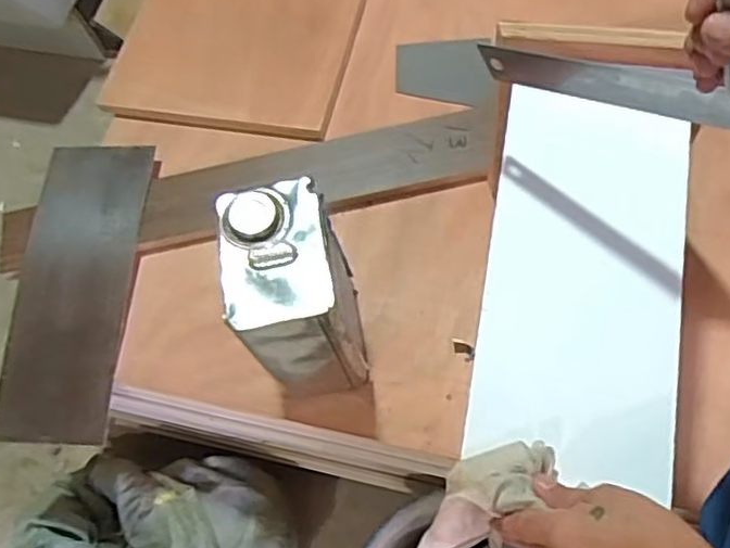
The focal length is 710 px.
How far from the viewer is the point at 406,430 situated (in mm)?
836

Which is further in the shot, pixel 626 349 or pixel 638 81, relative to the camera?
pixel 626 349

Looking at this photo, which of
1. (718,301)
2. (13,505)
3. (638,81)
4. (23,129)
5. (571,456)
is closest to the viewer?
(638,81)

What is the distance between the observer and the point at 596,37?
25.56 inches

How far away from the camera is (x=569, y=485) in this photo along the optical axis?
540 mm

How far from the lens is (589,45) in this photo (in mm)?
649

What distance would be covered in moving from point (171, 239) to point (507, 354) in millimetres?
555

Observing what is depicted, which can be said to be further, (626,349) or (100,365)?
(100,365)

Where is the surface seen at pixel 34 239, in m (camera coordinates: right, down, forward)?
(-0.443, -0.046, 0.966)

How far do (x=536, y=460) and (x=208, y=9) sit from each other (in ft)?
3.02

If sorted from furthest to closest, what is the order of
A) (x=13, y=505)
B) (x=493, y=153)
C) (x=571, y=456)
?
(x=13, y=505)
(x=493, y=153)
(x=571, y=456)

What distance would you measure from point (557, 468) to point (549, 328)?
11.5 centimetres

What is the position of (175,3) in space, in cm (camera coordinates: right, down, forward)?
(-30.7, -43.8, 116.7)

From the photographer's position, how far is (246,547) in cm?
102.7

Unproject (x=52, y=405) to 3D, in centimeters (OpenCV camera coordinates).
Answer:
(-38.6, 16.3, 88.9)

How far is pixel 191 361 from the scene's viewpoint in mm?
888

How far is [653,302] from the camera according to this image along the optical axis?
1.897ft

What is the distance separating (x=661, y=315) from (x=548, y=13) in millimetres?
677

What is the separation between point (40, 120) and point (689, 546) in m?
1.65

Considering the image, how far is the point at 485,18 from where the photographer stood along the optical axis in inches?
43.33

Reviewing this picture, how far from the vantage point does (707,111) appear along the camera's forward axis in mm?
471

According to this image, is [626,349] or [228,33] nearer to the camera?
[626,349]

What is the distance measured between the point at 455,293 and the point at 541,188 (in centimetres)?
28.9
